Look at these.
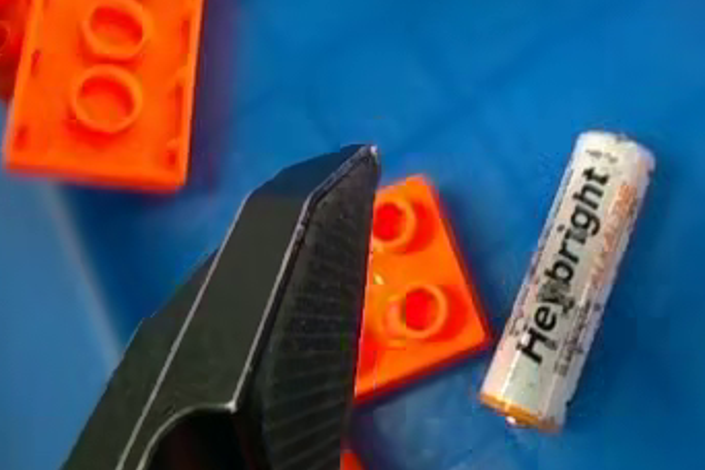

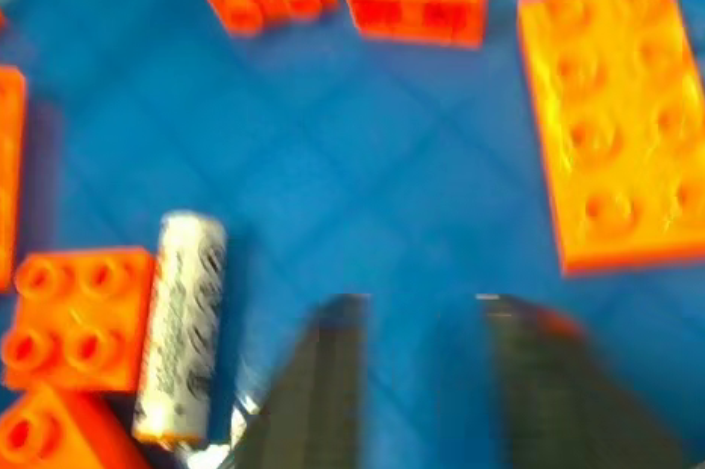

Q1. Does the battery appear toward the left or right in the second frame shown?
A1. Left

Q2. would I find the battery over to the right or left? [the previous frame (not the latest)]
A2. Right

